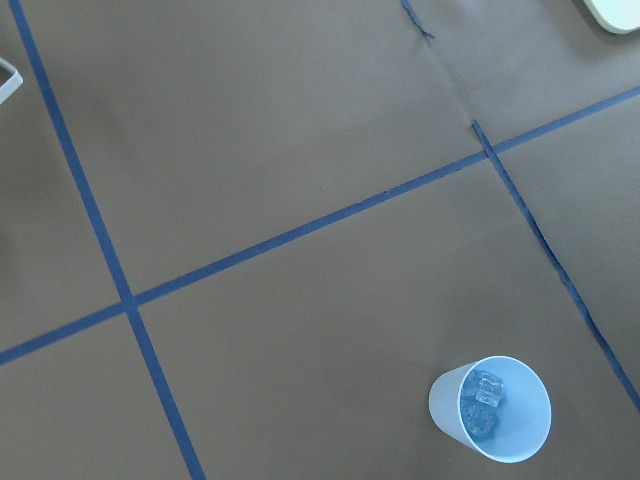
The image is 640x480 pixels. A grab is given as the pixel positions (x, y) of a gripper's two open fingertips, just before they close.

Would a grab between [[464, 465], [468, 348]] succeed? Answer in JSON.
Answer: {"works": true}

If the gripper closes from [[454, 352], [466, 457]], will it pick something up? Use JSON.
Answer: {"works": true}

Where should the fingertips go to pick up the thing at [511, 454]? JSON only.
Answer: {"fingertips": [[461, 457], [463, 351]]}

